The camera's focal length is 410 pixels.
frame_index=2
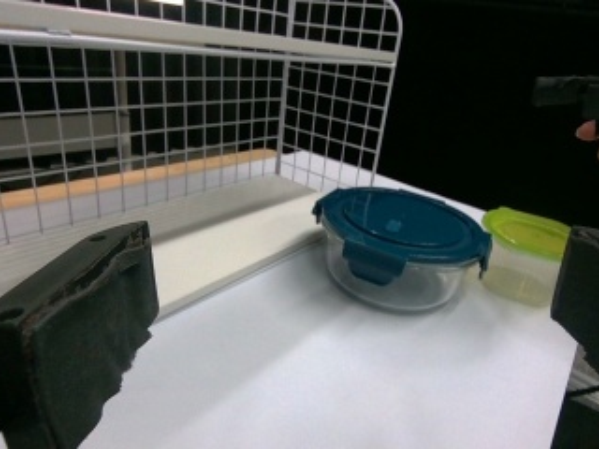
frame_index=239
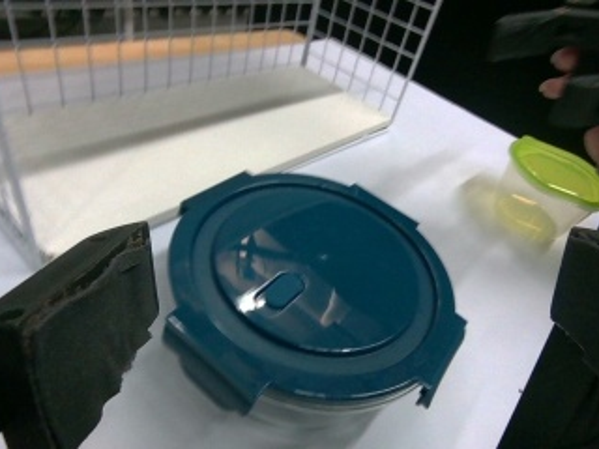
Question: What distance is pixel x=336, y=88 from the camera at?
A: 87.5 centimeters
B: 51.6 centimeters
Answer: B

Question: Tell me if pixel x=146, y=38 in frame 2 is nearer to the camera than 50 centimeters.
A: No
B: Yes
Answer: B

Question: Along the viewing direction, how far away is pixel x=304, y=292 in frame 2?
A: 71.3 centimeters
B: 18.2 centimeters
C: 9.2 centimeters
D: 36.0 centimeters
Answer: D

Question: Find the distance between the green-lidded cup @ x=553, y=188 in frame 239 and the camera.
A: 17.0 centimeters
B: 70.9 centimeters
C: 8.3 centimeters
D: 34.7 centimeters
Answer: D

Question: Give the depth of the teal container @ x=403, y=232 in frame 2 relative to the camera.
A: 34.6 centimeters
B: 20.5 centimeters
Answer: A

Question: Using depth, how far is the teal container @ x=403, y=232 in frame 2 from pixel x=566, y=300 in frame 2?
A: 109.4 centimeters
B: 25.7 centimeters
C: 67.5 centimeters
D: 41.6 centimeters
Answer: B

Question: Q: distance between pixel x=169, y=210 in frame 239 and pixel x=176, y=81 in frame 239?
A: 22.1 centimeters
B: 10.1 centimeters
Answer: A

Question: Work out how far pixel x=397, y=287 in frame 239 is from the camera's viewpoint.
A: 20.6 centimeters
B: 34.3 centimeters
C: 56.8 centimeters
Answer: A

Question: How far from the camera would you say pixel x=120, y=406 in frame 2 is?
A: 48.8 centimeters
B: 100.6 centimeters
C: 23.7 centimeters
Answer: C

